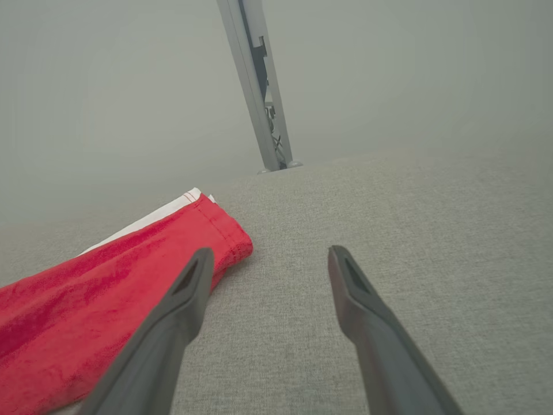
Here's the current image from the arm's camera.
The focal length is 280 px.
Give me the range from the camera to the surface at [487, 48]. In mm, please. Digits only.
549
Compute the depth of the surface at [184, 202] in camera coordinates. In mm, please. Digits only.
314
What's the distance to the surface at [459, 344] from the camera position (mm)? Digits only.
143
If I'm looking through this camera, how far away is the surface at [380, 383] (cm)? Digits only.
6.0
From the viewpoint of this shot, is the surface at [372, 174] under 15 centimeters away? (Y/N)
N
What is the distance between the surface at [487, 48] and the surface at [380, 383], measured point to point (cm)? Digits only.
69.7
